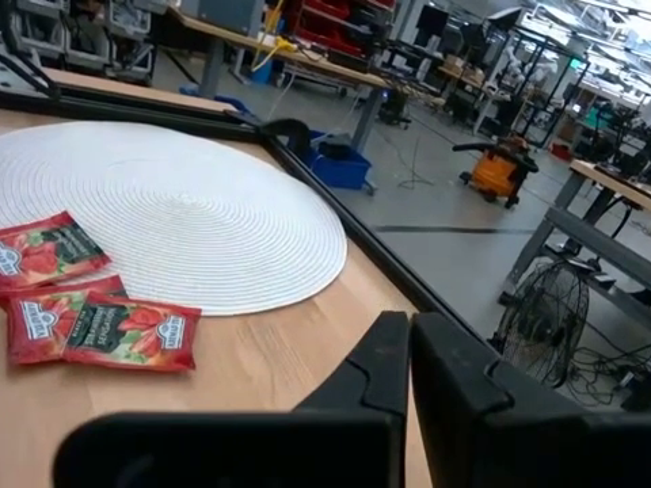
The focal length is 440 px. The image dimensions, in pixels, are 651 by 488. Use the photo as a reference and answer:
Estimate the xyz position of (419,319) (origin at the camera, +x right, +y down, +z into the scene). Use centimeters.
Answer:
(2.1, 1.6, 9.4)

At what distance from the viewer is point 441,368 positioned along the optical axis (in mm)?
74

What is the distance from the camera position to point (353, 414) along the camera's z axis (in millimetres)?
36

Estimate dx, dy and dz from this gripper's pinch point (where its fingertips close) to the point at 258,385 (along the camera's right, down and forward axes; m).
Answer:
(-0.066, 0.078, 0.195)

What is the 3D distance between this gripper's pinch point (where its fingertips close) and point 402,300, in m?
0.356

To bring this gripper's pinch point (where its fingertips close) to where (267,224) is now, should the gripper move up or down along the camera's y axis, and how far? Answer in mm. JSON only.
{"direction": "up", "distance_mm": 41}

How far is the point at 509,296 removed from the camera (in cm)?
247.6

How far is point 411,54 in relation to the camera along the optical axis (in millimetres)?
4582

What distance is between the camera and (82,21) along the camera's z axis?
6.383ft

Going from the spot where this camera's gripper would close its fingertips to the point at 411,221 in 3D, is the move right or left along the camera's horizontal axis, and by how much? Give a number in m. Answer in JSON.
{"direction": "right", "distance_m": 0.583}

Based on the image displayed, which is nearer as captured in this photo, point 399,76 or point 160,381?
point 160,381

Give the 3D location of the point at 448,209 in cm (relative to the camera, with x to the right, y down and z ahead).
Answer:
(99.3, -27.7, 344.0)

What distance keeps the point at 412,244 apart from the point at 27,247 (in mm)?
2476

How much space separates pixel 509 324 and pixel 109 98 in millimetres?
1575

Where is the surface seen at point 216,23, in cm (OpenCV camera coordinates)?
(-50.9, -104.1, 211.2)

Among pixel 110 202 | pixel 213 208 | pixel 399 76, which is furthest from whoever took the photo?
pixel 399 76

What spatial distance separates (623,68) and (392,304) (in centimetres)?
530.2

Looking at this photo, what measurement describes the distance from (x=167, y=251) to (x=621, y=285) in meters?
2.903

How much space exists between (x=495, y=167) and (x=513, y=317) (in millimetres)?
2574

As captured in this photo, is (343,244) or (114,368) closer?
(114,368)

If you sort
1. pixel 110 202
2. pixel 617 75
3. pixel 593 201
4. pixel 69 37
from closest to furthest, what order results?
pixel 110 202 → pixel 69 37 → pixel 593 201 → pixel 617 75

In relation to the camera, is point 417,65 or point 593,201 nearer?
point 593,201

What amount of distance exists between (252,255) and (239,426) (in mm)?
400

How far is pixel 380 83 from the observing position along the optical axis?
107.29 inches

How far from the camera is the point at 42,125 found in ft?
1.700

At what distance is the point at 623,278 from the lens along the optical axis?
2.529m

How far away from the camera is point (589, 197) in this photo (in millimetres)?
2758
